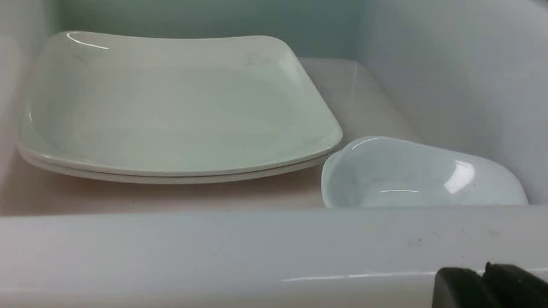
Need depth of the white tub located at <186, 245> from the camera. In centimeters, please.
approx. 13.8 centimeters
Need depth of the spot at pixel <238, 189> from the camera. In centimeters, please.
approx. 39.8 centimeters
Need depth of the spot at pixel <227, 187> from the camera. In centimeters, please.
approx. 40.0 centimeters
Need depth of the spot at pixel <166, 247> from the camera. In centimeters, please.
approx. 13.8 centimeters
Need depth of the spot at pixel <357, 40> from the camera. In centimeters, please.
approx. 61.8 centimeters
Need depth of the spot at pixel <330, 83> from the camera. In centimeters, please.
approx. 57.5 centimeters
